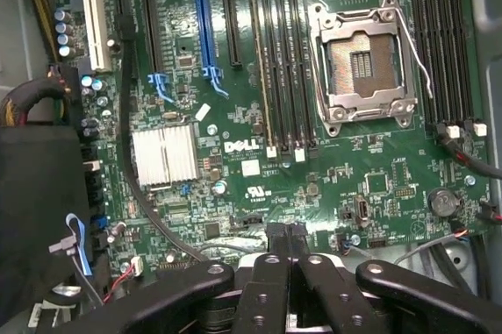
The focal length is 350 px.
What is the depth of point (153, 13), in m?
0.26
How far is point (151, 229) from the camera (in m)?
0.27
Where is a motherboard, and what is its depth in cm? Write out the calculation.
Location: (304, 63)
Endpoints: (83, 99), (477, 62)
Span in pixels = √((477 - 83)² + (99 - 62)²) = 396 px
Real span ≈ 31.0 cm
Depth = focal length · real span / span in pixels = 350 · 31.0 / 396 = 27.4 cm
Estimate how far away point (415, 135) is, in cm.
27.0
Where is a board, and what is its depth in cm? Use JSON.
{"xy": [389, 166], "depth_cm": 27.0}
